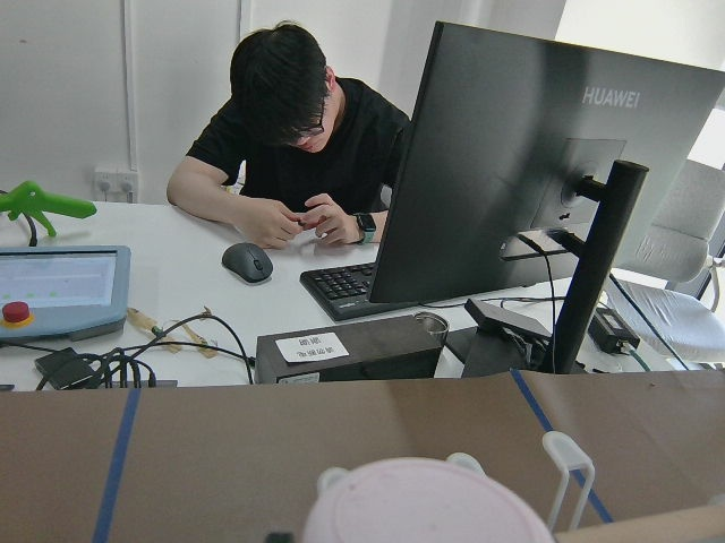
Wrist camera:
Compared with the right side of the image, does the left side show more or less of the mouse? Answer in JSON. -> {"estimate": "more"}
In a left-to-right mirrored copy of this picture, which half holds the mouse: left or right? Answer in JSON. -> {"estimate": "right"}
